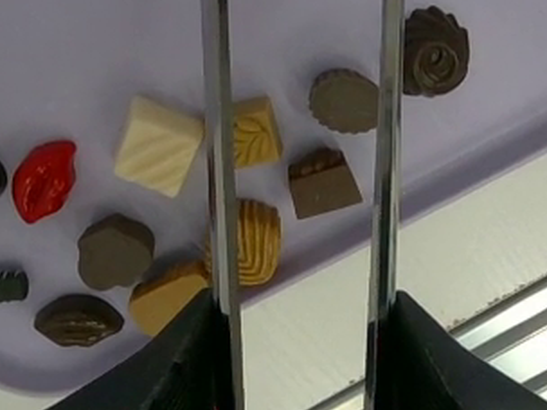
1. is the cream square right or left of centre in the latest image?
left
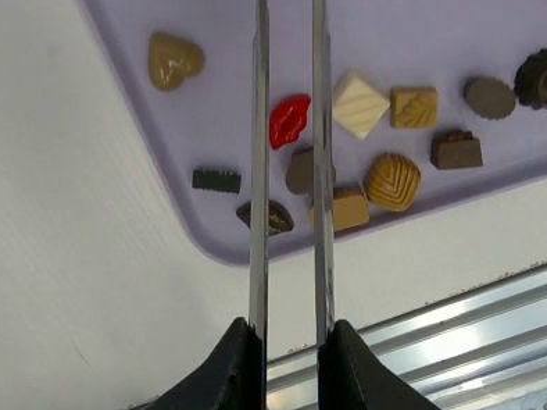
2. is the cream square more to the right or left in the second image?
right
